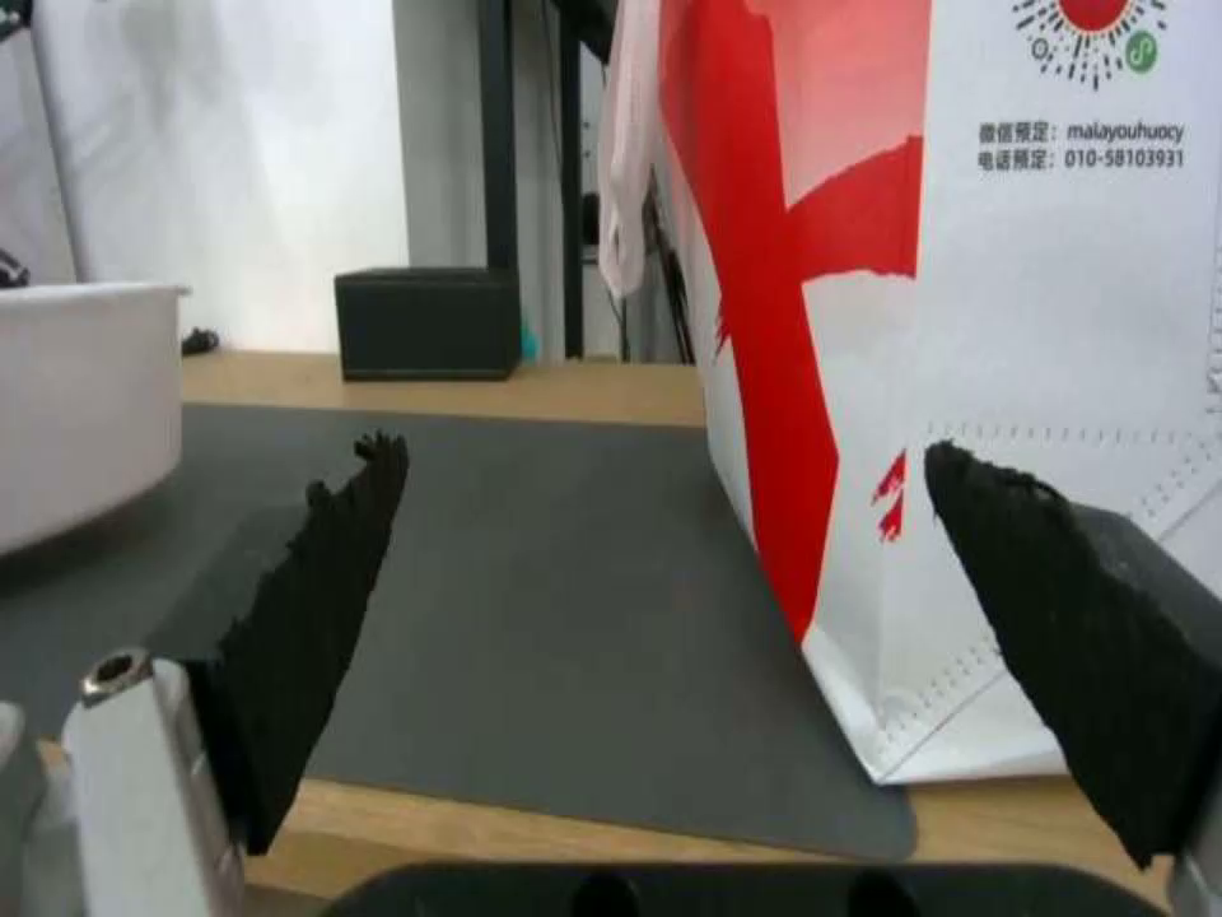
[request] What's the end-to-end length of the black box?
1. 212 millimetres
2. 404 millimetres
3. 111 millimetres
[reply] 1
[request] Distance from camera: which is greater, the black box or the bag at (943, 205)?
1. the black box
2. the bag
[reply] 1
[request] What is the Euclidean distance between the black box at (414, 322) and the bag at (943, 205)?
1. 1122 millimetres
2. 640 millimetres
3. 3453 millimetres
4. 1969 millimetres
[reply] 2
